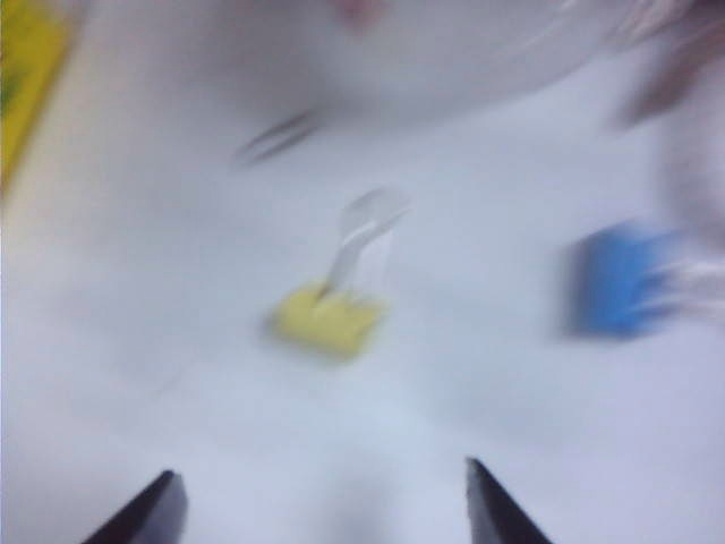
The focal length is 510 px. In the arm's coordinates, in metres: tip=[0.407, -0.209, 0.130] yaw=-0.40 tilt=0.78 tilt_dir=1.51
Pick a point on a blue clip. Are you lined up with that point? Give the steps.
Blue clip: at (620, 283)
Where the gripper would land, going straight down: (393, 449)
Error right in the picture ≈ 0.059 m
Error up in the picture ≈ 0.043 m
Picture right, in the arm's axes = (cos(yaw), sin(yaw)) = (cos(-0.40), sin(-0.40)) = (0.921, -0.389)
Picture up, in the arm's axes = (-sin(yaw), cos(yaw)) = (0.389, 0.921)
Move = error right × picture right + error up × picture up = 0.059 × (0.921, -0.389) + 0.043 × (0.389, 0.921) = (0.071, 0.017) m
New position = tip + move = (0.407, -0.209) + (0.071, 0.017) = (0.478, -0.192) m
Length of the move = √(0.071² + 0.017²) = 0.073 m
Lined up (within 0.02 m)? 0.073 ≥ 0.02, so no
